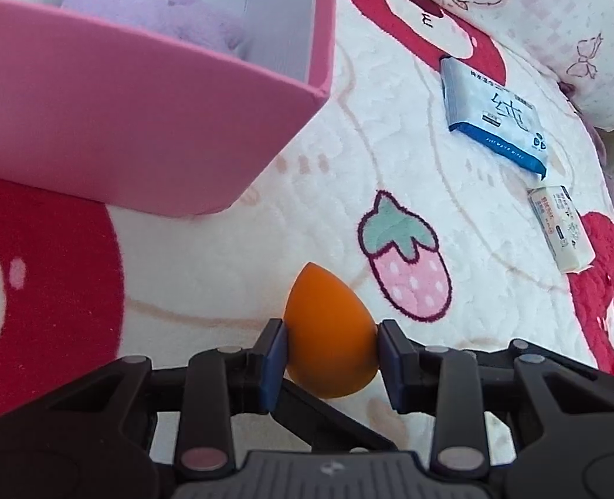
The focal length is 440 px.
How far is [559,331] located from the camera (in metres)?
0.303

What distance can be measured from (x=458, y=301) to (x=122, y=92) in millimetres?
224

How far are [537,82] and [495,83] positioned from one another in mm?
141

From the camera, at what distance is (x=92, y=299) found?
0.166 meters

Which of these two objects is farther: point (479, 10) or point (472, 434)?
point (479, 10)

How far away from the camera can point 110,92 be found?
111mm

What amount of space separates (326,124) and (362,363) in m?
0.158

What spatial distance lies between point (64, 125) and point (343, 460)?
128 mm

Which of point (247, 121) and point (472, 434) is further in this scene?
point (247, 121)

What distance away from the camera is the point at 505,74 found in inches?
15.92

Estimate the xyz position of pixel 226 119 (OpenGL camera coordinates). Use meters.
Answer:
(-0.024, 0.038, -0.125)

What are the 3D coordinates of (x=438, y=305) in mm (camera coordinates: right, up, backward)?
(78, -34, -253)

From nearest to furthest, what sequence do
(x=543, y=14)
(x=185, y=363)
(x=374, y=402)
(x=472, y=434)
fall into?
(x=472, y=434) < (x=185, y=363) < (x=374, y=402) < (x=543, y=14)

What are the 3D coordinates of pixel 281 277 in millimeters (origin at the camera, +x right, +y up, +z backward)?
(-13, -14, -213)

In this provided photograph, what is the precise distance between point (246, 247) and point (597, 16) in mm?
501

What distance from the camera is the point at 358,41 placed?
11.75 inches

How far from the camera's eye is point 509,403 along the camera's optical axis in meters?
0.090

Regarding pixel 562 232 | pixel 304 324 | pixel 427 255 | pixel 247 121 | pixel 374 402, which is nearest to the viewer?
pixel 247 121

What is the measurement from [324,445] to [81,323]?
0.106m

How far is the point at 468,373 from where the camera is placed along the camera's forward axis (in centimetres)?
9.0

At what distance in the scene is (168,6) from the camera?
19.0 cm

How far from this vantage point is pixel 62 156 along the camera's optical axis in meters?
0.143

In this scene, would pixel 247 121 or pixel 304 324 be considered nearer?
pixel 247 121
